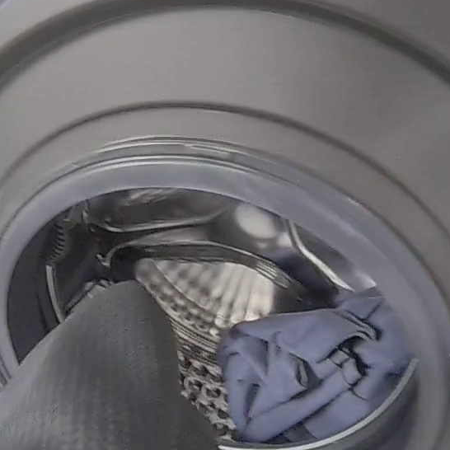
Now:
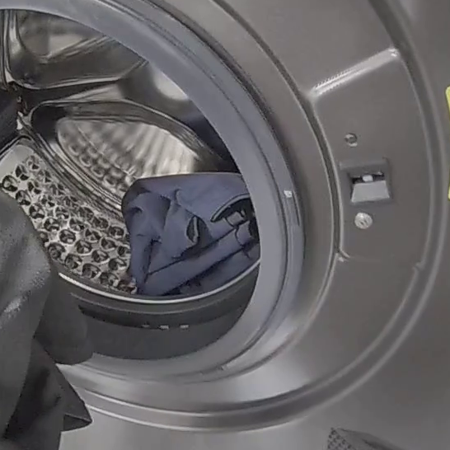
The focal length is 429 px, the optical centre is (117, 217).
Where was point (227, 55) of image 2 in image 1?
[397, 231]
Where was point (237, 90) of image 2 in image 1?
[409, 263]
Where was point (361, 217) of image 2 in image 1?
out of view
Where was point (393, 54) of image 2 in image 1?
out of view
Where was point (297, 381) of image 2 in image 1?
out of view
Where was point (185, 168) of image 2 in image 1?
[274, 304]
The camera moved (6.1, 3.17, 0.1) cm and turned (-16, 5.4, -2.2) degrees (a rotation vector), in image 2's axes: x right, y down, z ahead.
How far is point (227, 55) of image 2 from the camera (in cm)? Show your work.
In image 1: (397, 231)
Lens distortion: too large to triangulate
Depth ≈ 17.4 cm
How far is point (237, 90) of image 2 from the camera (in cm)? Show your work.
In image 1: (409, 263)
Lens distortion: too large to triangulate
Depth ≈ 17.7 cm
